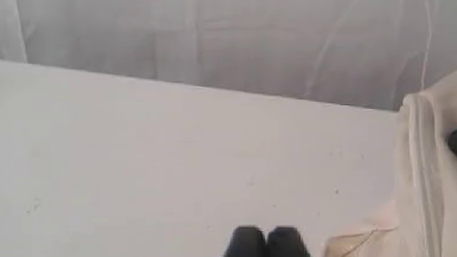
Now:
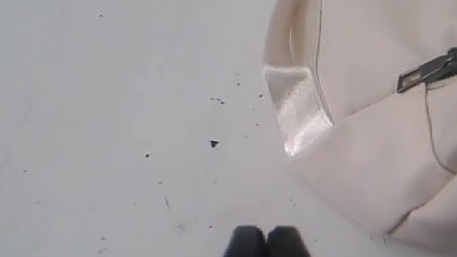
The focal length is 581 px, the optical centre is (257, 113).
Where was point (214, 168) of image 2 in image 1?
out of view
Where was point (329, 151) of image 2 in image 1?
out of view
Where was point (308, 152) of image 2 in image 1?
out of view
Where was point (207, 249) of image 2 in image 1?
out of view
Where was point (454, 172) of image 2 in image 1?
out of view
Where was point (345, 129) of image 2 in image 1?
out of view
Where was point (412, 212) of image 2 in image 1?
out of view
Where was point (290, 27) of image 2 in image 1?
out of view
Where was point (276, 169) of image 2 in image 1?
out of view
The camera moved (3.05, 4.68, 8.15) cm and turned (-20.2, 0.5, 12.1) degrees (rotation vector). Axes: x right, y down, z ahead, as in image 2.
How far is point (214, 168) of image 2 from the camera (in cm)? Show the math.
Match in image 1: out of view, so can't triangulate
Depth: about 28.2 cm
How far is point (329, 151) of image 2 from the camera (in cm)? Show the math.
Match in image 1: out of view, so can't triangulate
Depth: about 24.8 cm
